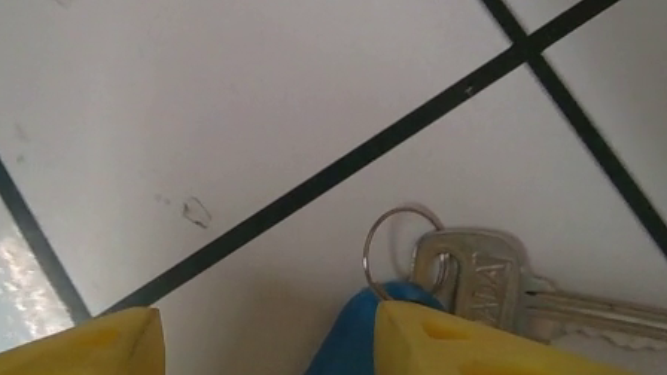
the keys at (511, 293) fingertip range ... 5 centimetres
